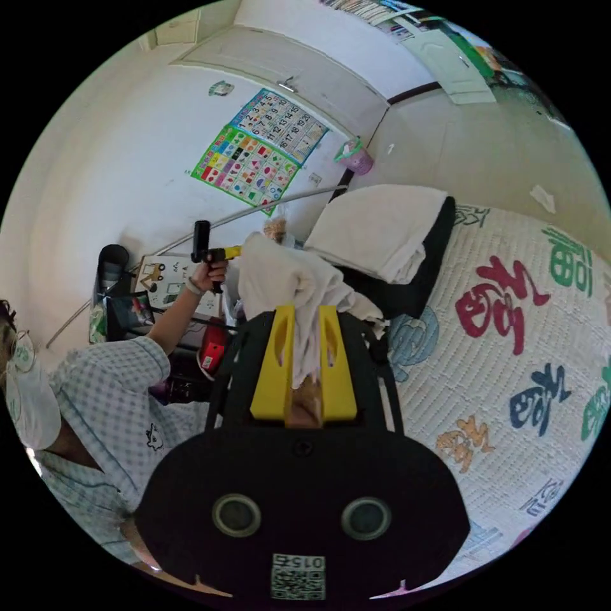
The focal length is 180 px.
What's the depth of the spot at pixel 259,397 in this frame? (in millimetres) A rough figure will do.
Approximately 64 millimeters.

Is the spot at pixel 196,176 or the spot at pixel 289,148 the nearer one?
The spot at pixel 196,176 is closer to the camera.

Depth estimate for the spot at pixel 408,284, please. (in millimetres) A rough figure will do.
Looks like 194 millimeters.

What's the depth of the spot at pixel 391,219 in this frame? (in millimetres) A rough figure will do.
204 millimeters, roughly.

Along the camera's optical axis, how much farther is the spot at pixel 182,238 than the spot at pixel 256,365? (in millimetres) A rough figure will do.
933 millimeters farther.

